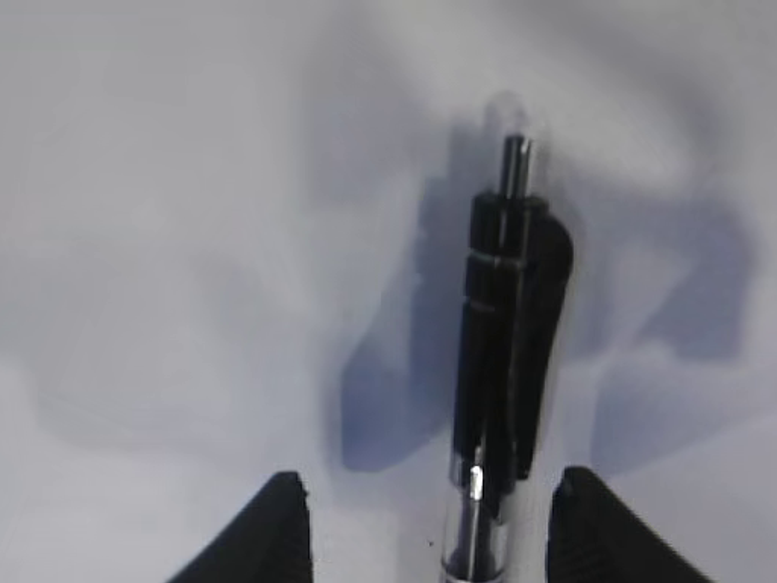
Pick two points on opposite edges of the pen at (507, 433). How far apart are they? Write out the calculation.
Real size ≈ 1.5 cm
Edge pixels: (453, 428), (538, 436)
Apparent size = sqrt((538 - 453)^2 + (436 - 428)^2) = 85 px
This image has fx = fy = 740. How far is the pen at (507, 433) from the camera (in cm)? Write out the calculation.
Distance = focal length * real size / apparent size = 740 * 1.5 / 85 = 13.1 cm
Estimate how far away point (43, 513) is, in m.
0.14
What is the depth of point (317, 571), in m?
0.14
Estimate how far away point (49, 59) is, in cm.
11.2
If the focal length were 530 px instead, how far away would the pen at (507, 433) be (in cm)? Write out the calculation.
Distance = focal length * real size / apparent size = 530 * 1.5 / 85 = 9.4 cm
